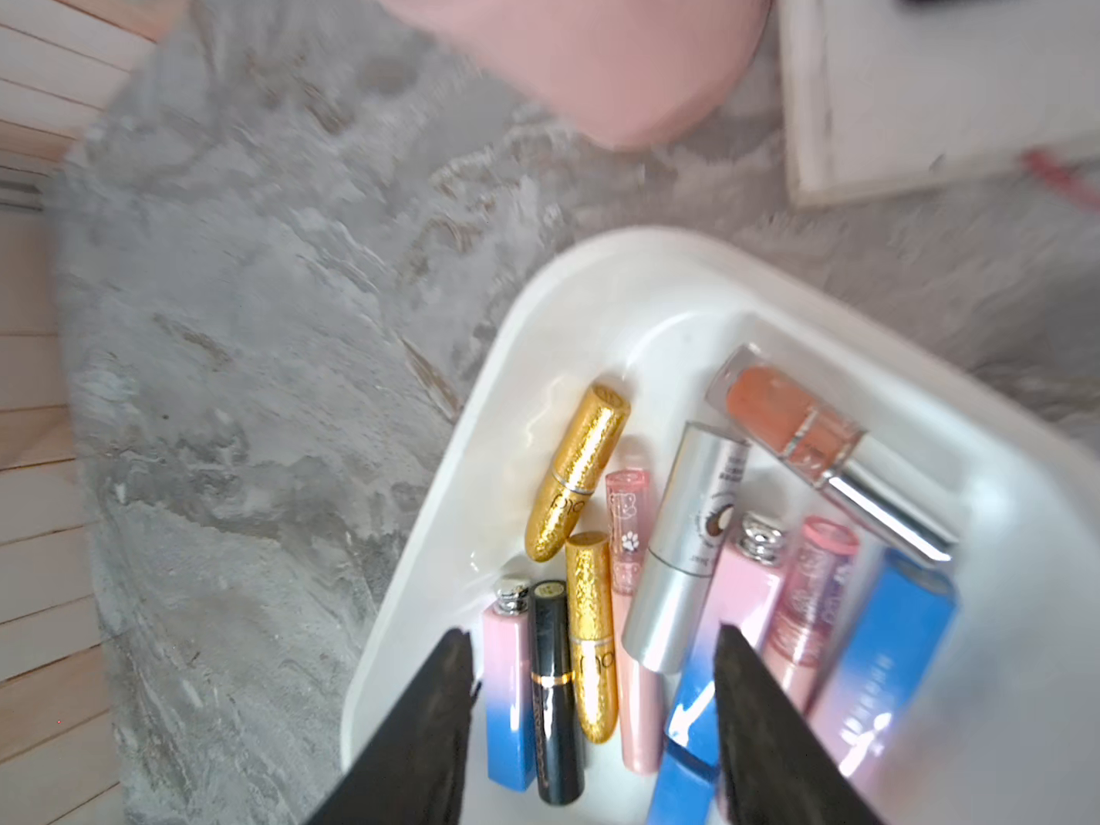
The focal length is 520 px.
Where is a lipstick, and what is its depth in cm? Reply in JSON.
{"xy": [772, 406], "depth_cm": 16.3}
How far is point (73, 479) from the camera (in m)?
0.52
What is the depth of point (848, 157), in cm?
15.6
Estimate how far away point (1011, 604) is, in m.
0.15
